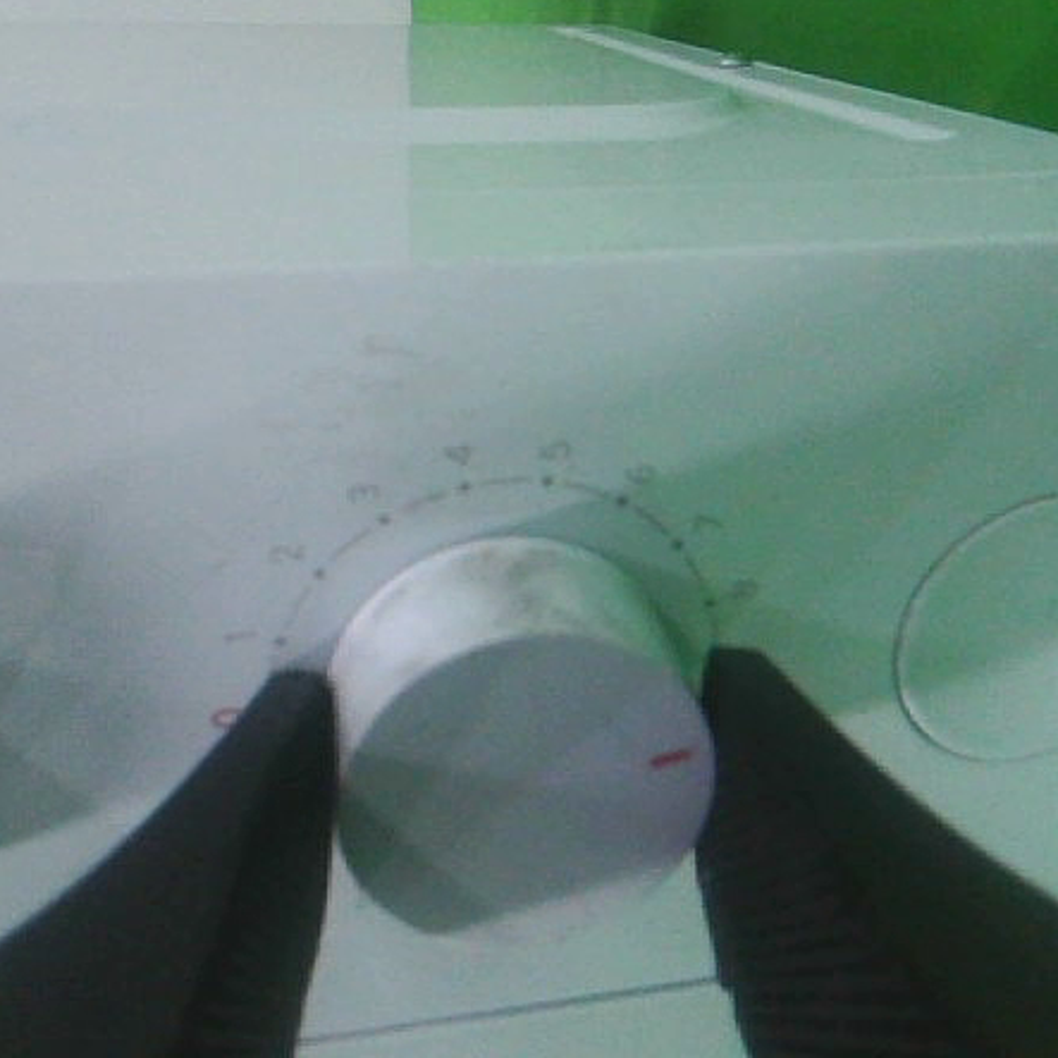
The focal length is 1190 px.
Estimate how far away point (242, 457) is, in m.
0.111
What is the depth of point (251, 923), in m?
0.103
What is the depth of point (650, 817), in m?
0.113
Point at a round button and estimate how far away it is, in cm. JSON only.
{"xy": [1040, 626], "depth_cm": 13.5}
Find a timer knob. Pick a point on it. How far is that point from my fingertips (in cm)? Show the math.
Where the fingertips would meet: pixel (492, 750), depth ≈ 12.0 cm
Timer knob: pixel (529, 746), depth ≈ 10.9 cm
Forward = object depth - fingertip depth = 10.9 - 12.0 = -1.1 cm
Right of the fingertips ≈ 0.3 cm
Down from the fingertips ≈ -0.3 cm
Total distance = sqrt(forward^2 + right^2 + down^2) = sqrt((-1.1)^2 + 0.3^2 + (-0.3)^2) = 1.2 cm
